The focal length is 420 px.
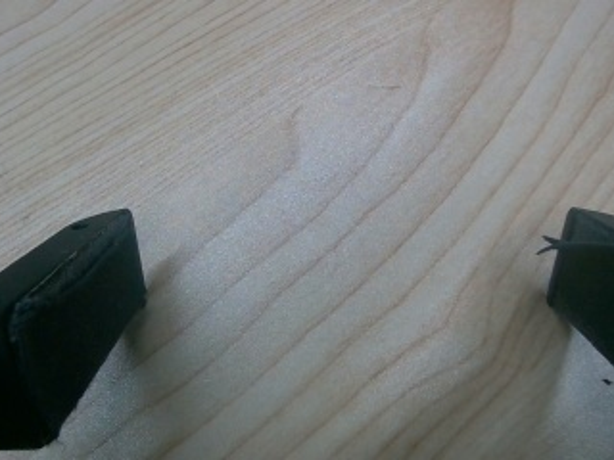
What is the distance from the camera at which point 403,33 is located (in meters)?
0.126

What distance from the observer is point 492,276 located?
0.098 metres

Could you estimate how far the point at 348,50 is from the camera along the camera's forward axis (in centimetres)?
12.4

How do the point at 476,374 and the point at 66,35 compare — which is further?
the point at 66,35

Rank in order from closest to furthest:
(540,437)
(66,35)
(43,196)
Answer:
(540,437) < (43,196) < (66,35)

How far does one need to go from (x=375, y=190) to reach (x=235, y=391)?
0.191ft

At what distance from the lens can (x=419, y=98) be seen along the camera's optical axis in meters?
0.117

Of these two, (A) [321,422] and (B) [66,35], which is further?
(B) [66,35]

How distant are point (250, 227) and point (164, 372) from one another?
0.038 meters

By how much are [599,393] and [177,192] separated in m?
0.108

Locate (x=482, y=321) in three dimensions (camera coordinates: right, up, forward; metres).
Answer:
(0.040, -0.021, 0.094)

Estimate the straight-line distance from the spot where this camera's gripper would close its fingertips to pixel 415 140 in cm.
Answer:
3.1

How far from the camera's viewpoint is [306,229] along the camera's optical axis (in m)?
0.103

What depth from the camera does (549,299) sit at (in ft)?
0.310

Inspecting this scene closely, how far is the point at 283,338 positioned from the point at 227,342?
0.49 inches

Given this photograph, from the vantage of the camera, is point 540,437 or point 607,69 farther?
point 607,69

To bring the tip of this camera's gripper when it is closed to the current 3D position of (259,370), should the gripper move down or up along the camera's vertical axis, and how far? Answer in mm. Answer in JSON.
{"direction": "down", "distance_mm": 29}

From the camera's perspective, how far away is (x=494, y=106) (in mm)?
116

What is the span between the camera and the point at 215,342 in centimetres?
9.4

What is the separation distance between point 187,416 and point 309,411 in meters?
0.026

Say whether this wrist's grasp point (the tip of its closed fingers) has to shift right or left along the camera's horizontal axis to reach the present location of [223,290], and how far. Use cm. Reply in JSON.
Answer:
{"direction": "left", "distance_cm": 3.1}

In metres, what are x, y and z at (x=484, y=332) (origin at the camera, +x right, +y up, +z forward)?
(0.040, -0.023, 0.093)

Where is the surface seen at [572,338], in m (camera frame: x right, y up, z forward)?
(0.060, -0.025, 0.092)

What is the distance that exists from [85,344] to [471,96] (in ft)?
0.365

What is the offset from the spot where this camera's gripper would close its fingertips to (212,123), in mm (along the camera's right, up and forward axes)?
(-38, 31, 4)

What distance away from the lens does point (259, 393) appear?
89mm

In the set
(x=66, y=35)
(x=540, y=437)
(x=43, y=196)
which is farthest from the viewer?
(x=66, y=35)
